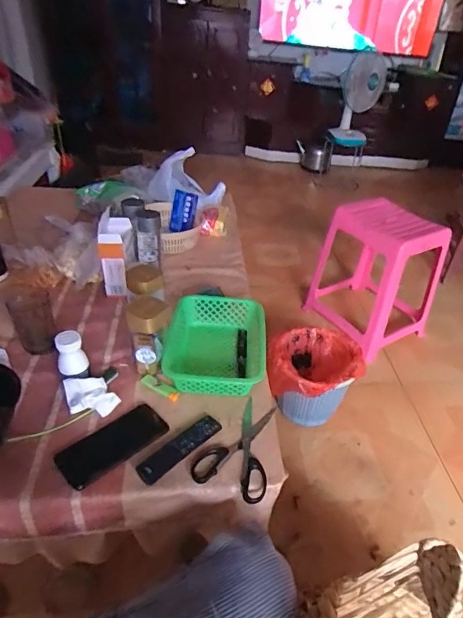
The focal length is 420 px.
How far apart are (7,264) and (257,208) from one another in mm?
1601

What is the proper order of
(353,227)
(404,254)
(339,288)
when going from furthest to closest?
(339,288) → (353,227) → (404,254)

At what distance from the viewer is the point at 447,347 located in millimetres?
1580

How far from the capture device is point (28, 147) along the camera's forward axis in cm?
175.7

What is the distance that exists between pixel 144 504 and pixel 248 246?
1.386m

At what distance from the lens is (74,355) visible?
2.335 feet

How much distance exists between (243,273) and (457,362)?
94.4cm

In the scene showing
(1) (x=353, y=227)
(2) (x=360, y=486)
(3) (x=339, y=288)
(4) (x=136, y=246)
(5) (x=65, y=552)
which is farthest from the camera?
(3) (x=339, y=288)

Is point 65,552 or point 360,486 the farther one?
point 360,486

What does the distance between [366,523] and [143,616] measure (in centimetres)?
78.3

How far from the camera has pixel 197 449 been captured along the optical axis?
2.160 feet

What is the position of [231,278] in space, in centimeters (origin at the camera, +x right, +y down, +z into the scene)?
(0.4, -7.9, 109.0)

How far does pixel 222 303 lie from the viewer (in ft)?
2.954

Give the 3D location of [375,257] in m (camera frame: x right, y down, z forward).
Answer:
(0.599, -0.210, 1.686)

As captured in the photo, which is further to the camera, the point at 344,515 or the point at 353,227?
the point at 353,227

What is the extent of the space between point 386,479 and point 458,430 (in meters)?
0.270

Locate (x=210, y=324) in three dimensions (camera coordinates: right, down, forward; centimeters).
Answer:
(-4.2, 3.4, 90.9)

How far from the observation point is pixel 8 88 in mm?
1597

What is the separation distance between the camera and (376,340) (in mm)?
1474

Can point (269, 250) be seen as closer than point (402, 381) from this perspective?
No

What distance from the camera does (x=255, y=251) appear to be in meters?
1.858

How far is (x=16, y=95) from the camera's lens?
65.69 inches

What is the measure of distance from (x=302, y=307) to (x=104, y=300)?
3.121 ft
